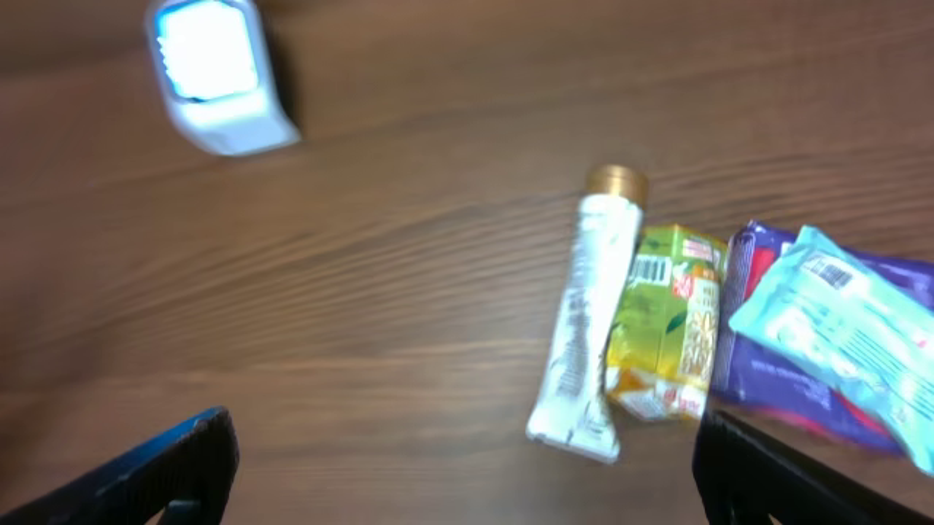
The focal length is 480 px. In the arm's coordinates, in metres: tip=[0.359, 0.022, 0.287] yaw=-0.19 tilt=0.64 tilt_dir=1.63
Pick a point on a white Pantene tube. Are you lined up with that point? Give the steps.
White Pantene tube: at (569, 422)
Going straight down, the gripper lands at: (528, 371)
Offset right in the picture ≈ 0.031 m
Offset up in the picture ≈ -0.033 m
Picture right, in the arm's axes = (cos(yaw), sin(yaw)) = (cos(-0.19), sin(-0.19)) = (0.982, -0.189)
Picture up, in the arm's axes = (-sin(yaw), cos(yaw)) = (0.189, 0.982)
Move = offset right · picture right + offset up · picture up = 0.031 · (0.982, -0.189) + (-0.033) · (0.189, 0.982) = (0.024, -0.038) m
Target = tip + move = (0.359, 0.022) + (0.024, -0.038) = (0.383, -0.016) m
Length of the move = √(0.024² + (-0.038)²) = 0.045 m
Lined up (within 0.02 m)? 0.045 ≥ 0.02, so no
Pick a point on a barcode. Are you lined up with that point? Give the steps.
Barcode: at (650, 270)
Going straight down, the gripper lands at: (528, 371)
Offset right in the picture ≈ 0.090 m
Offset up in the picture ≈ 0.074 m
Picture right, in the arm's axes = (cos(yaw), sin(yaw)) = (cos(-0.19), sin(-0.19)) = (0.982, -0.189)
Picture up, in the arm's axes = (-sin(yaw), cos(yaw)) = (0.189, 0.982)
Move = offset right · picture right + offset up · picture up = 0.090 · (0.982, -0.189) + 0.074 · (0.189, 0.982) = (0.102, 0.056) m
Target = tip + move = (0.359, 0.022) + (0.102, 0.056) = (0.461, 0.078) m
Length of the move = √(0.102² + 0.056²) = 0.116 m
Lined up (within 0.02 m)? 0.116 ≥ 0.02, so no
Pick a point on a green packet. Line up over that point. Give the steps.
Green packet: at (663, 333)
Going straight down, the gripper lands at: (528, 371)
Offset right in the picture ≈ 0.096 m
Offset up in the picture ≈ 0.030 m
Picture right, in the arm's axes = (cos(yaw), sin(yaw)) = (cos(-0.19), sin(-0.19)) = (0.982, -0.189)
Picture up, in the arm's axes = (-sin(yaw), cos(yaw)) = (0.189, 0.982)
Move = offset right · picture right + offset up · picture up = 0.096 · (0.982, -0.189) + 0.030 · (0.189, 0.982) = (0.100, 0.011) m
Target = tip + move = (0.359, 0.022) + (0.100, 0.011) = (0.459, 0.033) m
Length of the move = √(0.100² + 0.011²) = 0.101 m
Lined up before moving (within 0.02 m)? 0.101 ≥ 0.02, so no
